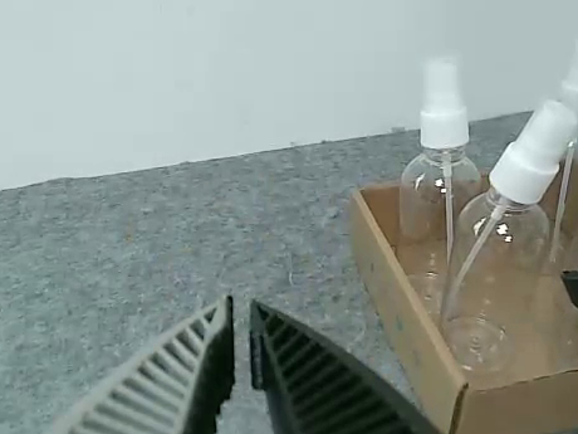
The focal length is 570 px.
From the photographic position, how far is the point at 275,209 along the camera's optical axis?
0.382 metres

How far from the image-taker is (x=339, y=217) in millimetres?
372

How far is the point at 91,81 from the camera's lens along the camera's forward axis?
16.76 inches

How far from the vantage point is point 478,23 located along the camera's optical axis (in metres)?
0.457

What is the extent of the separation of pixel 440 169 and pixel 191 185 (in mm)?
206

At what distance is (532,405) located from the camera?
22.4 centimetres

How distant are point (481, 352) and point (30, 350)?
9.12 inches

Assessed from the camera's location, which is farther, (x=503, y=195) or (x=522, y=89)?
(x=522, y=89)

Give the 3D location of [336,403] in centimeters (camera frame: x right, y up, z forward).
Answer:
(0.8, -3.1, 9.5)

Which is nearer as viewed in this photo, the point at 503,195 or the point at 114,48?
the point at 503,195

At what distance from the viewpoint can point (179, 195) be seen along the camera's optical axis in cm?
40.3

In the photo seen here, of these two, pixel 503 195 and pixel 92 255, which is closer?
pixel 503 195

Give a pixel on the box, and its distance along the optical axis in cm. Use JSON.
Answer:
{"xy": [520, 404], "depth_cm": 22.2}

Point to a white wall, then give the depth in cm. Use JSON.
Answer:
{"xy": [142, 24], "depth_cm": 41.3}

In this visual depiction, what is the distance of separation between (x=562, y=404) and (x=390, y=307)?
86 millimetres

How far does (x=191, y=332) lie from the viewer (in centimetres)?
11.2

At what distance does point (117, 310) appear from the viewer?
1.044 ft

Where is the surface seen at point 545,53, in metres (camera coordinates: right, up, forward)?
(0.217, 0.138, 0.479)

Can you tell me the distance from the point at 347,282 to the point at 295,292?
0.099ft
